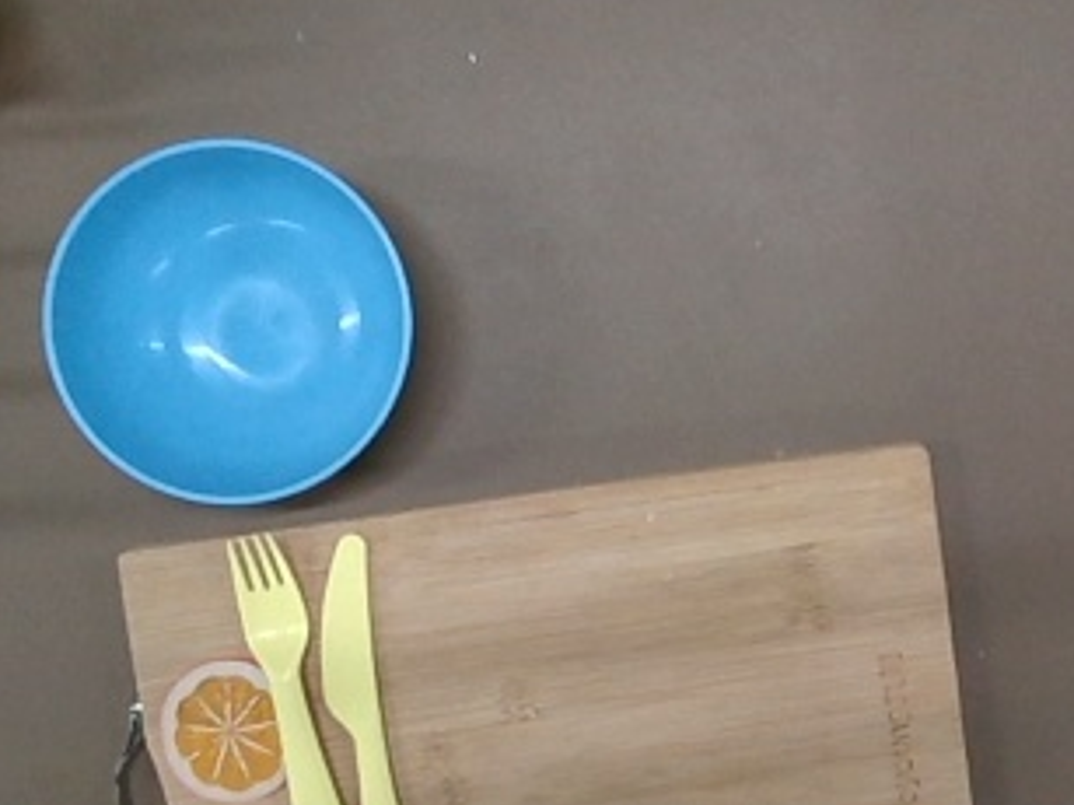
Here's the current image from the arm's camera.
Looking at the plate at pixel (229, 302) and the orange at pixel (222, 740), the one that is larger in real life is the plate.
Left/right direction to push the wooden cutting board at pixel (673, 691) to the orange at pixel (222, 740): left.
Left/right direction to push the plate at pixel (229, 302) to the wooden cutting board at pixel (673, 691): right.
